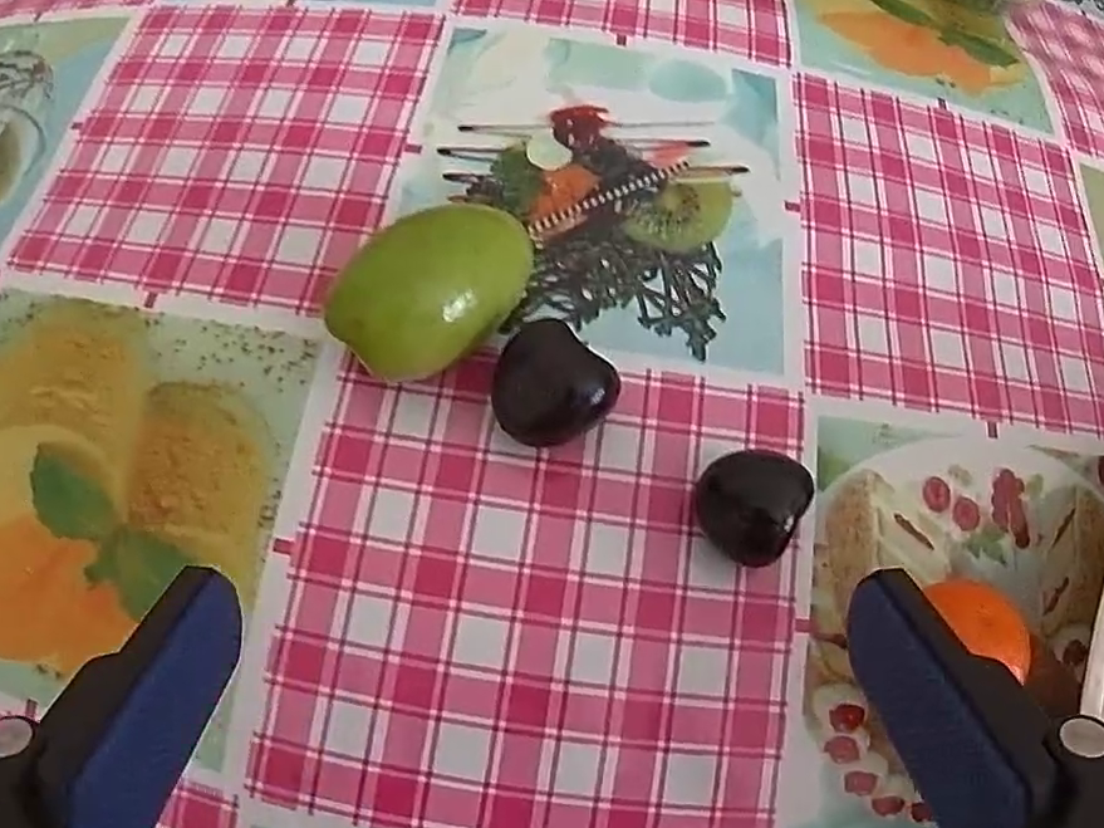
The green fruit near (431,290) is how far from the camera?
0.17 m or so.

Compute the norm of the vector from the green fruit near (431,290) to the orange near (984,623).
Close to 0.15 m.

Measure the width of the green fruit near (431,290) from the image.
Close to 0.04 m.

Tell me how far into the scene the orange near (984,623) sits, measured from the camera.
Estimated at 0.15 m.

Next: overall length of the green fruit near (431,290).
I'd say 0.05 m.

